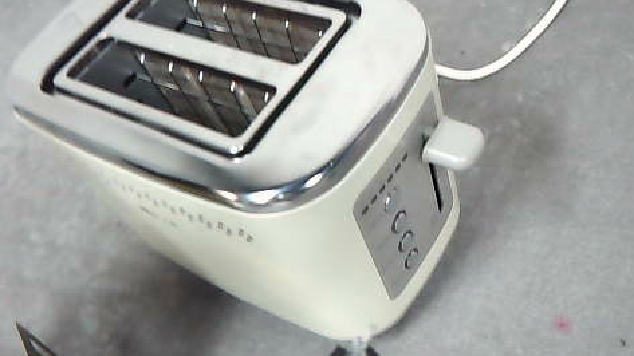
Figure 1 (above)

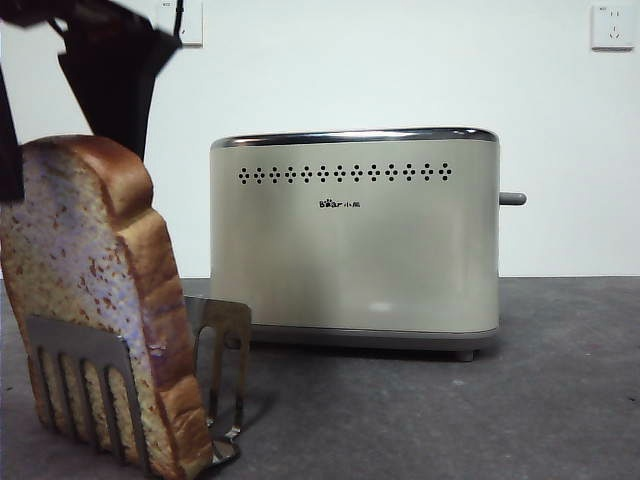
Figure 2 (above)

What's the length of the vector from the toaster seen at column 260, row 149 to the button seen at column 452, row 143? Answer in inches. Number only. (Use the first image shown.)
4.0
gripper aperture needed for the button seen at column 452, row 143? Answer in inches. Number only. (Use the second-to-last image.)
1.1
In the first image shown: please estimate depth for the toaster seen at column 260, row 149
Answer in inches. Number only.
11.4
